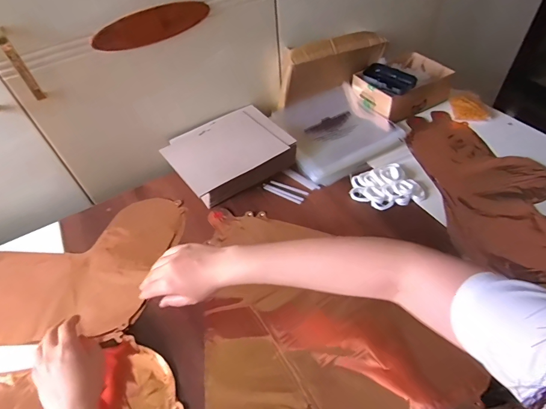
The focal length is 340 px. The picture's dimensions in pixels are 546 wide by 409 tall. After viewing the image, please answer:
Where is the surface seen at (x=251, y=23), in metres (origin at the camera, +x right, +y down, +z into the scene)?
(-0.047, -0.384, 0.712)

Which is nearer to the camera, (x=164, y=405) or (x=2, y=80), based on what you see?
(x=164, y=405)

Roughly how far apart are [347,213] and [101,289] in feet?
1.36

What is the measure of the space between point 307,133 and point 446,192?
0.29 metres

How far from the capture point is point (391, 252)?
14.02 inches

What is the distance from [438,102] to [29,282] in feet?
2.84

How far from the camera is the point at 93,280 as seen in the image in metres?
0.53

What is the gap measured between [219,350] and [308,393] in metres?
0.13

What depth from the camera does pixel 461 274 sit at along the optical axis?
1.026 feet

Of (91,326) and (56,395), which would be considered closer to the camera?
(56,395)

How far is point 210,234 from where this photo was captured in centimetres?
57.1

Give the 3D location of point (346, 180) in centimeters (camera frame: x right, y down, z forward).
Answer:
(13.8, -4.5, 63.6)

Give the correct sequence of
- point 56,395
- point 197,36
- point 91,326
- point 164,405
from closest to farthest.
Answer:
1. point 56,395
2. point 164,405
3. point 91,326
4. point 197,36

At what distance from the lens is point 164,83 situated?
0.80 m

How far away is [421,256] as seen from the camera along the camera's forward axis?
13.41 inches

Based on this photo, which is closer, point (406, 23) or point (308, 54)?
point (308, 54)

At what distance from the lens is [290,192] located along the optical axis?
0.63 metres

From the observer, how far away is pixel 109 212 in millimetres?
634

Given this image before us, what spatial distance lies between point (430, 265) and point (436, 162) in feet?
1.55

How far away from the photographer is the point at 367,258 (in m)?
0.36

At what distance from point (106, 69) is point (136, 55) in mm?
163

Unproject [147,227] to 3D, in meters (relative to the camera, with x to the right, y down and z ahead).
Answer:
(-0.222, 0.040, 0.591)

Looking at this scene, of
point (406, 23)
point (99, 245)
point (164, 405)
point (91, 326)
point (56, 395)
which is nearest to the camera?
point (56, 395)
